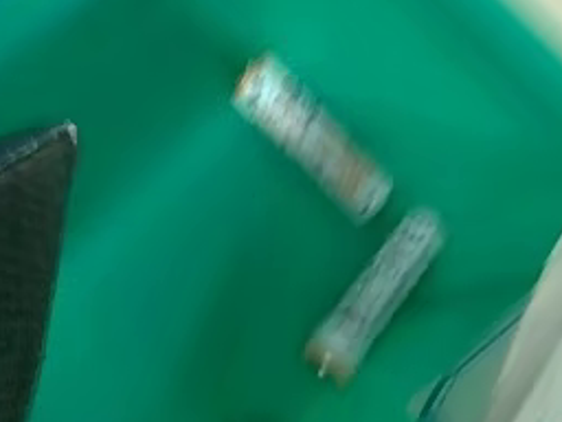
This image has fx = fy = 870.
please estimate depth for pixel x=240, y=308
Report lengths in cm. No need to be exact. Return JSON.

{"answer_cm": 21}

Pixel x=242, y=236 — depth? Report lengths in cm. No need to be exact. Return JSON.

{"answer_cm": 21}

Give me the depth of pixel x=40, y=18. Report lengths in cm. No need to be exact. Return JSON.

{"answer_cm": 14}

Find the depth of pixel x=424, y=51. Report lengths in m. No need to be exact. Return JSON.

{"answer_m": 0.19}

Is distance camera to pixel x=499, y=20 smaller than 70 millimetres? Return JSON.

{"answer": false}

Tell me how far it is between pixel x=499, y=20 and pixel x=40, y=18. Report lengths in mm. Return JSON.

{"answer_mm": 94}

